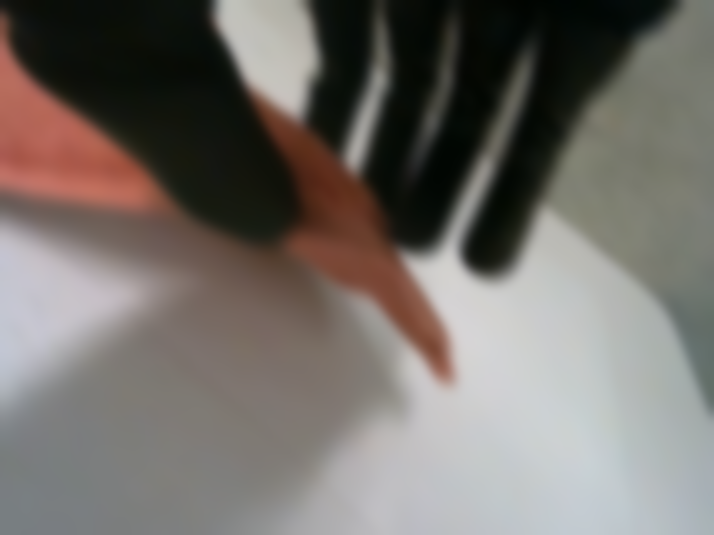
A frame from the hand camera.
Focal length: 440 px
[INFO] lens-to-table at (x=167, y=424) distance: 13.5 centimeters
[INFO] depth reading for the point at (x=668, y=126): 51.4 centimeters
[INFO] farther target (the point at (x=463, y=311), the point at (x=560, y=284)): The point at (x=560, y=284)
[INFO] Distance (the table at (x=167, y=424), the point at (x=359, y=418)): 7.5 centimeters
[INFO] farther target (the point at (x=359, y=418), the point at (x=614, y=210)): The point at (x=614, y=210)
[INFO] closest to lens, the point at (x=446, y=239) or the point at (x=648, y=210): The point at (x=446, y=239)
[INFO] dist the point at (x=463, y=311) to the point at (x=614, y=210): 41.3 centimeters
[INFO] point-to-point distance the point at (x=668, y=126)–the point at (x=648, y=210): 10.3 centimeters
